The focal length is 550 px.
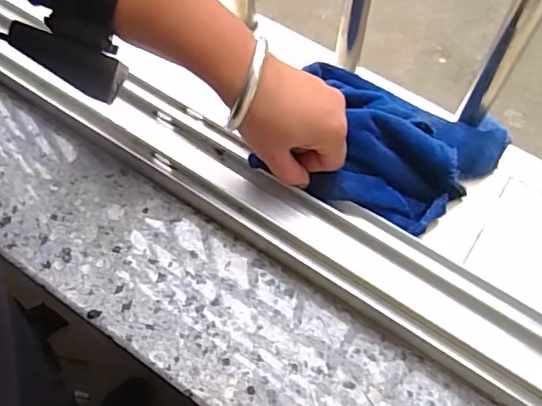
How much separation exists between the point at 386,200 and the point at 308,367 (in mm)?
134

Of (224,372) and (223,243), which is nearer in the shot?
(224,372)

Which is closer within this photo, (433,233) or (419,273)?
(419,273)

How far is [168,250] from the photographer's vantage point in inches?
15.74

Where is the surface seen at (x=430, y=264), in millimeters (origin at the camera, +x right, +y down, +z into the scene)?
(115, 44, 395)

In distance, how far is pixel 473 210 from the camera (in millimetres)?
440

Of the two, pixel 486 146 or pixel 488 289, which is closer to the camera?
pixel 488 289

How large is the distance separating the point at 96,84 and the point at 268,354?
0.209 m

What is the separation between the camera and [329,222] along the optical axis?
0.415 m

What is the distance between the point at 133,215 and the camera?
0.413m

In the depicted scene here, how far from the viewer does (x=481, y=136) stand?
17.08 inches

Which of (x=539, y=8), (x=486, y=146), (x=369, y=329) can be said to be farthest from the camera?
(x=486, y=146)

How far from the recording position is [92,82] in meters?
0.345

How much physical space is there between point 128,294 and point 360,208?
7.06 inches

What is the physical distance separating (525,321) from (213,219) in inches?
9.07

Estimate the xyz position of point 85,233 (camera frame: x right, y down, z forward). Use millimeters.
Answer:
(-138, 23, 406)

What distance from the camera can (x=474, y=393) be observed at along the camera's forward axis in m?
0.356

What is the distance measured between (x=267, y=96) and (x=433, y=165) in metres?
0.148

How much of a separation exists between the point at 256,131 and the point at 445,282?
0.568 ft

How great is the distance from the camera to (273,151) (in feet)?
1.223

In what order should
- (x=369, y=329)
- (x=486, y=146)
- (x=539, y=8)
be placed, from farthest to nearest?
(x=486, y=146) > (x=369, y=329) > (x=539, y=8)

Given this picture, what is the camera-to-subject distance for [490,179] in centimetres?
45.2

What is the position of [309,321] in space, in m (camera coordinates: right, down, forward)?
(0.026, 0.082, 0.376)
